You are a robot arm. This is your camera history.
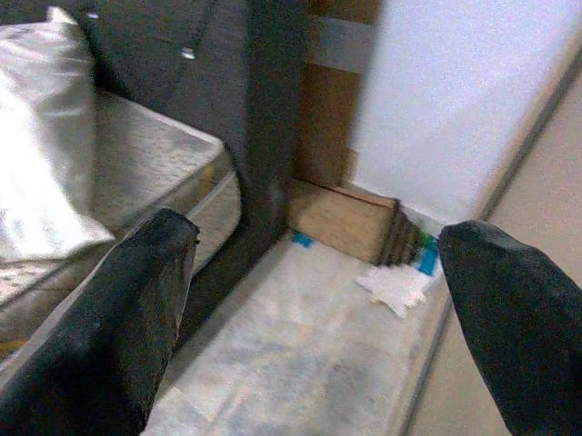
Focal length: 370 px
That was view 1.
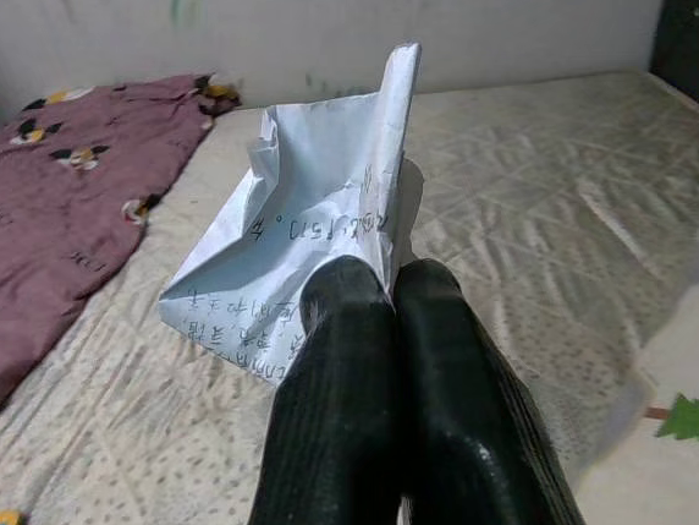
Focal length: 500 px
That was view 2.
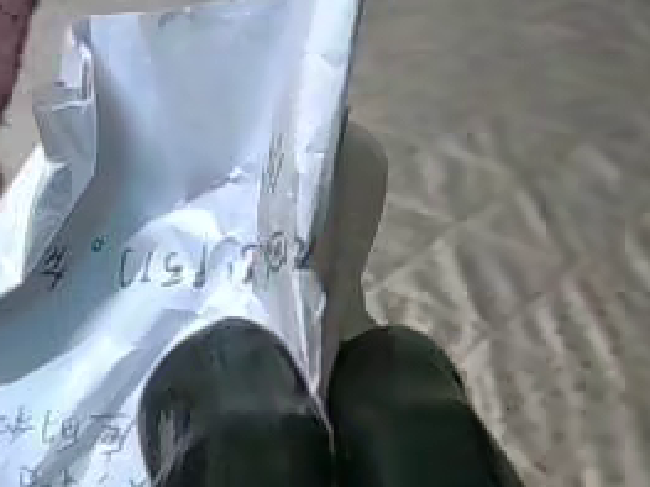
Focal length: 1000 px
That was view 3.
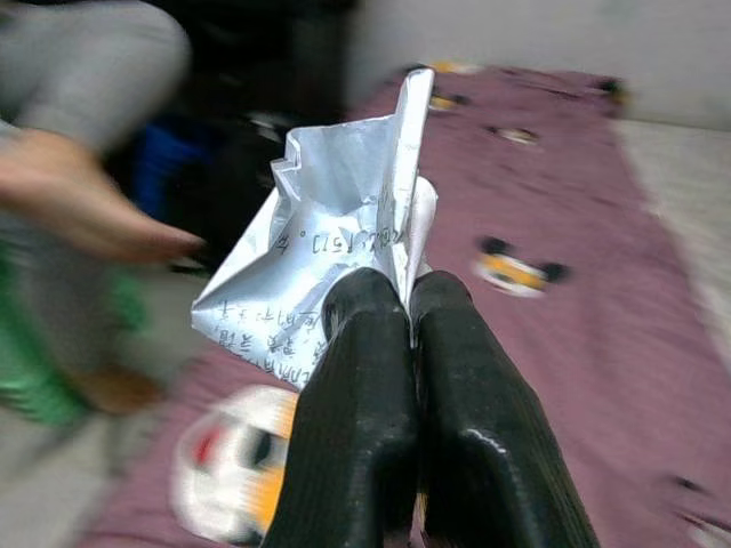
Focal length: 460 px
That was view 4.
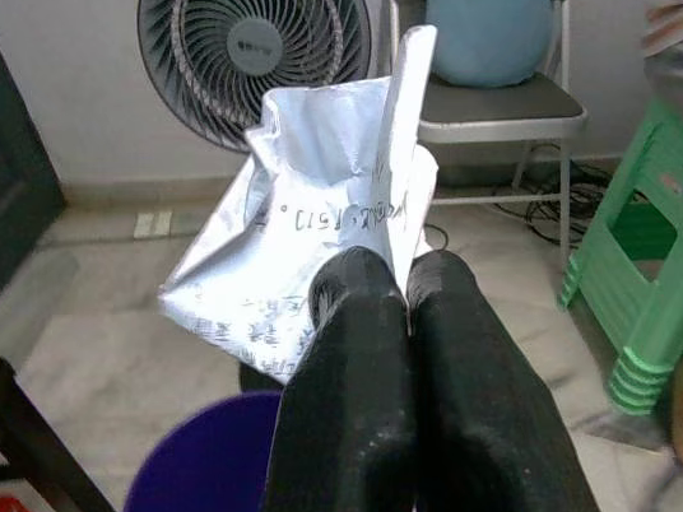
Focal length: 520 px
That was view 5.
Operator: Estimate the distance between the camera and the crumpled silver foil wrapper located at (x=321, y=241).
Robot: 129 mm.
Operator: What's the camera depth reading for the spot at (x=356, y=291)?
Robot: 75 mm.
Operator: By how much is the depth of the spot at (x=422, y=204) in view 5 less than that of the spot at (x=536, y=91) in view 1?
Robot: 666 mm.
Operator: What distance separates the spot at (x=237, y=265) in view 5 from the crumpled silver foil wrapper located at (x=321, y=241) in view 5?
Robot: 22 mm.
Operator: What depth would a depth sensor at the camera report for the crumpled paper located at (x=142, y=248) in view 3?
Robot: 132 mm.
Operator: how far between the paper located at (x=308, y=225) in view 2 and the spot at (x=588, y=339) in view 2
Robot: 531 mm.
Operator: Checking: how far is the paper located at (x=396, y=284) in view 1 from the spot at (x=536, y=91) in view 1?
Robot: 544 mm.
